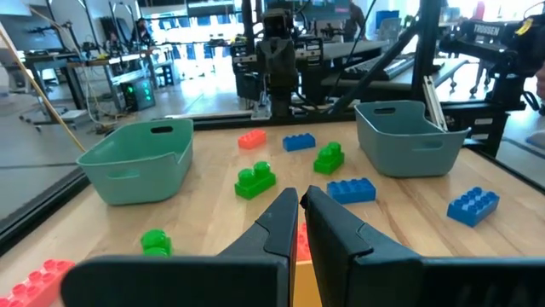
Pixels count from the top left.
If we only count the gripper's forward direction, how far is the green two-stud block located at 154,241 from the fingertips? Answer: 0.147 m
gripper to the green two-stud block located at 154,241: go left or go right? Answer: Left
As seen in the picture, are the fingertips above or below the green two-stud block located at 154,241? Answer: Above
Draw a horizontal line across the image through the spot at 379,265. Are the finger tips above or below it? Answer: Above
